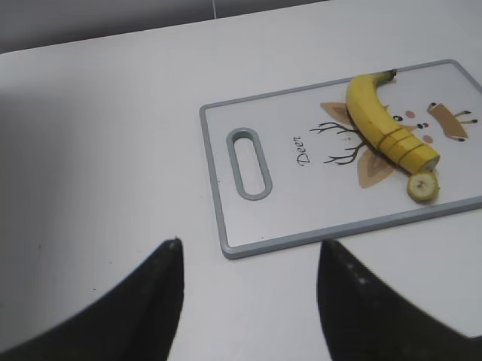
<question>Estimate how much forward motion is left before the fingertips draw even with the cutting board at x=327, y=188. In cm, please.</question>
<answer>The forward offset of the cutting board at x=327, y=188 from the gripper's fingertips along the gripper's axis is 25.7 cm.</answer>
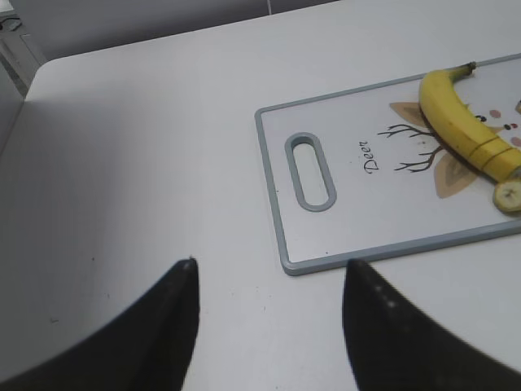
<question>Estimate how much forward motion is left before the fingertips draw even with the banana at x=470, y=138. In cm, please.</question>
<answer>The forward offset of the banana at x=470, y=138 from the gripper's fingertips along the gripper's axis is 26.3 cm.</answer>
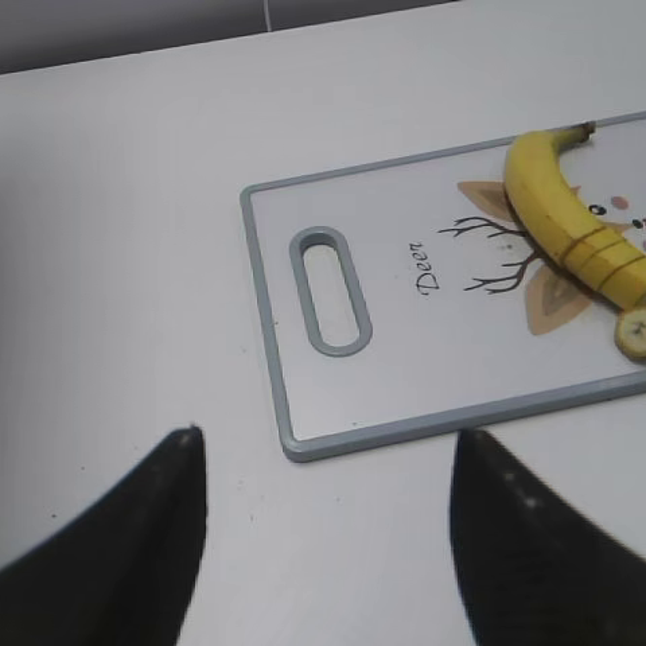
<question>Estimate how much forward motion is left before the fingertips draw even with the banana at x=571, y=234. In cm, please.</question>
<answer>The forward offset of the banana at x=571, y=234 from the gripper's fingertips along the gripper's axis is 28.2 cm.</answer>
